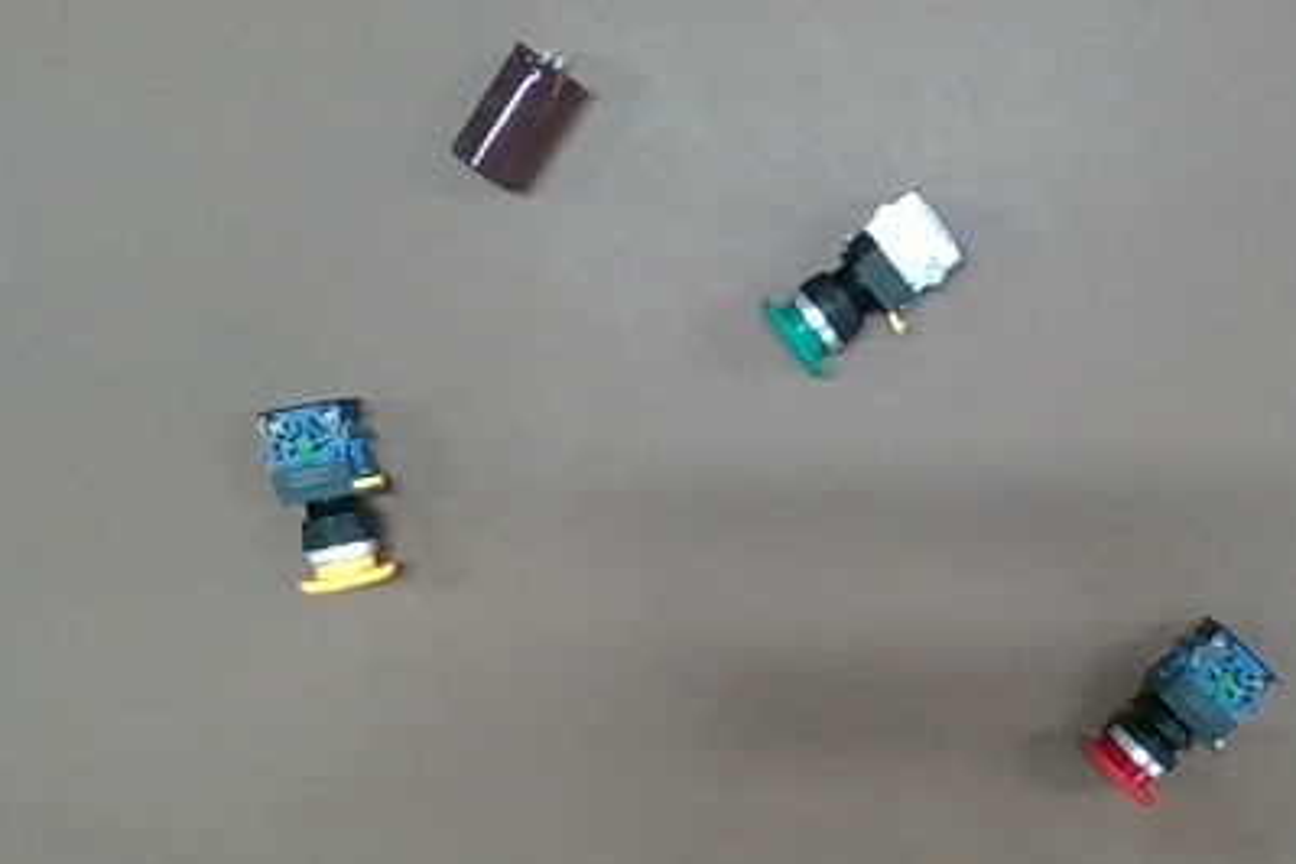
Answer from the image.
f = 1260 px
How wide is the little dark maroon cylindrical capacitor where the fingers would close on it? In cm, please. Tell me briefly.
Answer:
Somewhere near 3.1 centimetres.
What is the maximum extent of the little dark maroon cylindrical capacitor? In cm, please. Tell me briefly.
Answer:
About 5.4 centimetres, I think.
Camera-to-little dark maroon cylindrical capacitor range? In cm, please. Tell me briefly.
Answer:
Maybe 49.1 centimetres.
